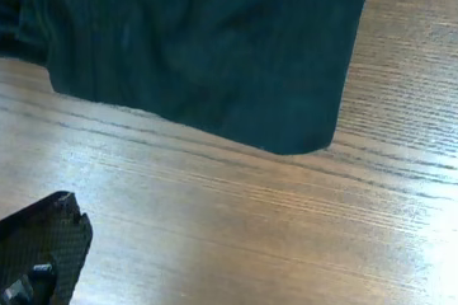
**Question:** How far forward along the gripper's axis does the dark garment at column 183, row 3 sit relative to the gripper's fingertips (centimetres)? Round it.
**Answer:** 11 cm

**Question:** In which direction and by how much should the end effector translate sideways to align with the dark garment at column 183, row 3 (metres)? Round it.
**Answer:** left 0.04 m

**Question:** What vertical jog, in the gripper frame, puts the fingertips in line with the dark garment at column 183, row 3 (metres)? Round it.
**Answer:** up 0.04 m

